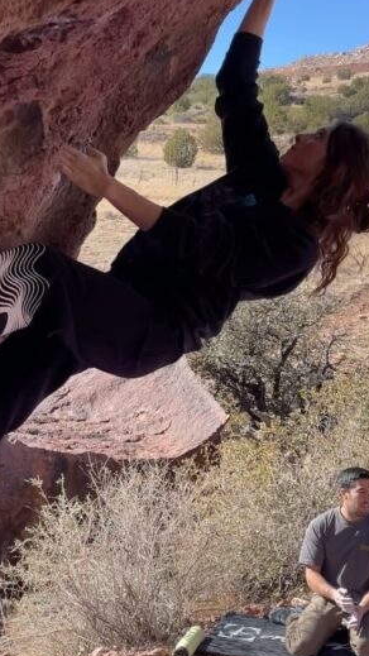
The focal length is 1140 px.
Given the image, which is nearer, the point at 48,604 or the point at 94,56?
the point at 94,56

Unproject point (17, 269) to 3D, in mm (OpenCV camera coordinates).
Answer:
(-446, -154, 3039)

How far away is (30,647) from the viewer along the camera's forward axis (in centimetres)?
821

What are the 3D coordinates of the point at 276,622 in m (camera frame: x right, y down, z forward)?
(0.63, 2.03, 7.86)

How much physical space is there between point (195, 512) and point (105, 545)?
88cm

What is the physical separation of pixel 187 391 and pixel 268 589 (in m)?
2.95

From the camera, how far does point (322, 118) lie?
102ft

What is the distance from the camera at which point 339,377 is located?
45.6 feet

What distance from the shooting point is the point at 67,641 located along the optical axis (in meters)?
8.09

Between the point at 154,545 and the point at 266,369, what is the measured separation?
19.4ft

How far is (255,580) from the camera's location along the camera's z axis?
867 cm

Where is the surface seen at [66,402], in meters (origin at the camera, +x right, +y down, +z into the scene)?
(-1.19, 0.75, 11.46)

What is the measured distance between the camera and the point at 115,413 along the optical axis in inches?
439

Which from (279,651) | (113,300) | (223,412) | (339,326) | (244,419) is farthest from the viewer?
(339,326)

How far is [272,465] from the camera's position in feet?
30.5

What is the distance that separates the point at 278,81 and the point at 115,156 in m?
45.5

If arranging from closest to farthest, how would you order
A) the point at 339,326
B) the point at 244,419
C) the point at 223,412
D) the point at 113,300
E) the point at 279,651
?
the point at 113,300 → the point at 279,651 → the point at 223,412 → the point at 244,419 → the point at 339,326

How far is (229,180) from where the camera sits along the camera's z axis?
3.50 m

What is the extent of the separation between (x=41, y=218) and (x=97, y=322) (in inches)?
23.2

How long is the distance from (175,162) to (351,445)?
72.7 feet

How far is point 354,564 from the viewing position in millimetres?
7104

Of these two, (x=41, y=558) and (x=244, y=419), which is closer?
(x=41, y=558)

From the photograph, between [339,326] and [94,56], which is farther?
[339,326]
